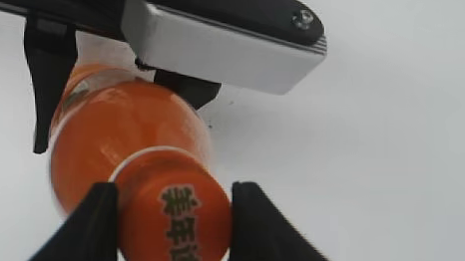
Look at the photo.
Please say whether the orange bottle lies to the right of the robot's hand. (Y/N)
N
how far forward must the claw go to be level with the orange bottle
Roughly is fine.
7 cm
